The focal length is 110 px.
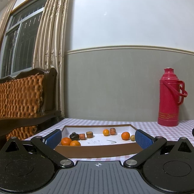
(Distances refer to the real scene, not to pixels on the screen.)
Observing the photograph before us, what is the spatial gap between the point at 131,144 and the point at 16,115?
2.861 feet

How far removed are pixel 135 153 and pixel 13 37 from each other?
2307mm

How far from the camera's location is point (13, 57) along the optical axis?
1213 mm

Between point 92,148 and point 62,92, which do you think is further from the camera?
point 62,92

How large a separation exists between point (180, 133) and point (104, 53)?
75.3 centimetres

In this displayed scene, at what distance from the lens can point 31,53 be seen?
1.19m

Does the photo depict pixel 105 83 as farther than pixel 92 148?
Yes

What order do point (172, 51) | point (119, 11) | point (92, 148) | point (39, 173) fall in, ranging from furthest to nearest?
point (119, 11) → point (172, 51) → point (92, 148) → point (39, 173)

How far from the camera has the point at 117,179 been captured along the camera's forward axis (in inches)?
1.74

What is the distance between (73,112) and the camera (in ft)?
2.95

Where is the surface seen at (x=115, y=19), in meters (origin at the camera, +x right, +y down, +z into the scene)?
(0.161, -0.701, 0.815)

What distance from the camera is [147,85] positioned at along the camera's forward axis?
0.75 meters

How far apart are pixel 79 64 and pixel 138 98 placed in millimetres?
529

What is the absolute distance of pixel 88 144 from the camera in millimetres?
414

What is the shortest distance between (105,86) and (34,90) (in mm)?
549

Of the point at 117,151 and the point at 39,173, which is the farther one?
the point at 117,151

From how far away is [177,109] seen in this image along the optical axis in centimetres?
56.8

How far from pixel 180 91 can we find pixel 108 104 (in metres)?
0.54

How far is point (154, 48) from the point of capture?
0.73m

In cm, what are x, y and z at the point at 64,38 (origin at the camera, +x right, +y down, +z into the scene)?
(-28.6, -51.0, 85.0)

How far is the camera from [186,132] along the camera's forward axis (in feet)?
1.45

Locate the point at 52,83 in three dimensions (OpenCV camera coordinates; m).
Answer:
(-0.347, -0.104, 0.810)

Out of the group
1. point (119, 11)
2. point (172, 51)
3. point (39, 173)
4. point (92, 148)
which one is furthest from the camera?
point (119, 11)
